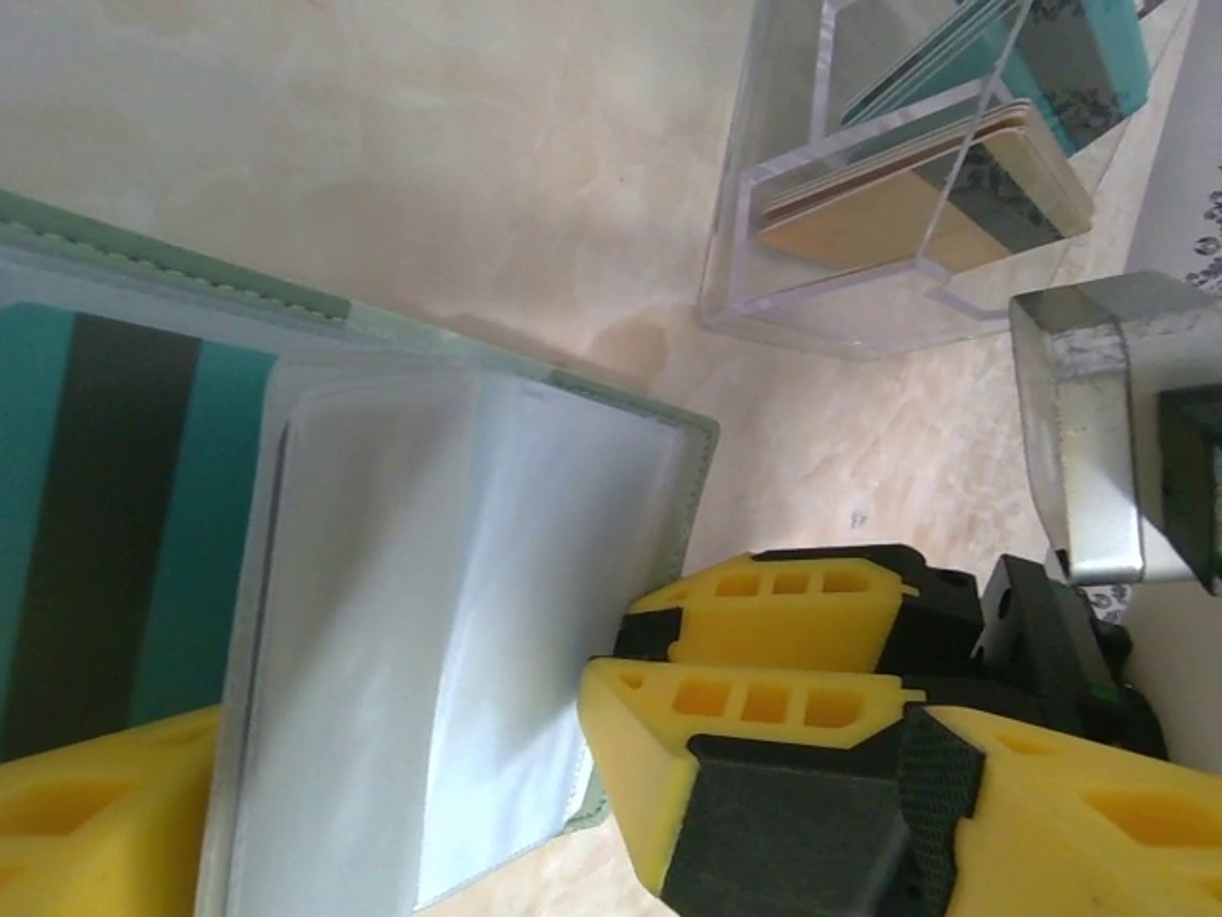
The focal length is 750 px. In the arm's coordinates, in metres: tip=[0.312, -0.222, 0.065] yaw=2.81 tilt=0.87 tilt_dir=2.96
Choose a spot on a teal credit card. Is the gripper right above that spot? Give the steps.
Teal credit card: at (128, 421)
Spot straight below the gripper: (371, 603)
Offset right in the image ≈ -0.030 m
Offset up in the image ≈ 0.039 m
Image right, in the arm's axes = (cos(yaw), sin(yaw)) = (cos(2.81), sin(2.81)) = (-0.946, 0.326)
Image up, in the arm's axes = (-sin(yaw), cos(yaw)) = (-0.326, -0.946)
Move = offset right × image right + offset up × image up = -0.030 × (-0.946, 0.326) + 0.039 × (-0.326, -0.946) = (0.016, -0.047) m
New position = tip + move = (0.312, -0.222) + (0.016, -0.047) = (0.328, -0.269) m
Distance to move = √(0.016² + (-0.047)²) = 0.050 m
Lined up (within 0.02 m)? 0.050 ≥ 0.02, so no
